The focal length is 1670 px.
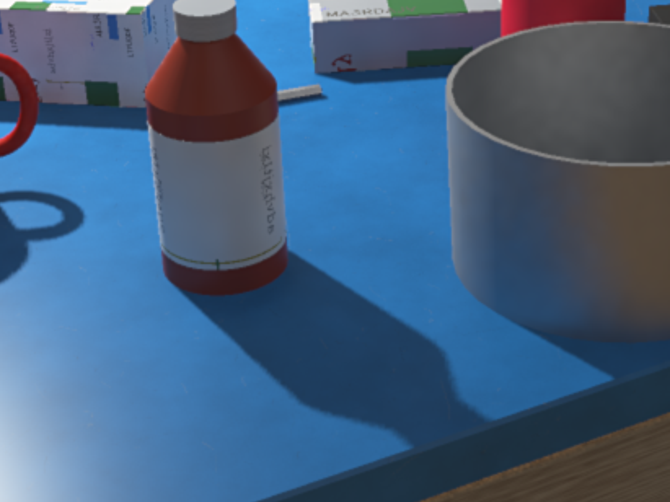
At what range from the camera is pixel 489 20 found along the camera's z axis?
3.474ft

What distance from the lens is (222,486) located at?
707 millimetres

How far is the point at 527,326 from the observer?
802mm

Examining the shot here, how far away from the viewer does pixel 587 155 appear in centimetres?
91.7

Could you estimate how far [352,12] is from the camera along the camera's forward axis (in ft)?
3.483

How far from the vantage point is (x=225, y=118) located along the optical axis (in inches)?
31.15

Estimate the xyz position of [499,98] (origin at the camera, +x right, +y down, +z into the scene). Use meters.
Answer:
(0.087, -0.081, 0.879)

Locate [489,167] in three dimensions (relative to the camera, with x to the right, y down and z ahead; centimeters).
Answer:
(7.2, -3.9, 77.5)

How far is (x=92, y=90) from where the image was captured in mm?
1035

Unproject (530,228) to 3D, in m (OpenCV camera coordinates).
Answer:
(0.091, -0.010, 0.772)

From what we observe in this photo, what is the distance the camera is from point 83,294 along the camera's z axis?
846 millimetres

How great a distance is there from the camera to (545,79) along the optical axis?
2.922ft
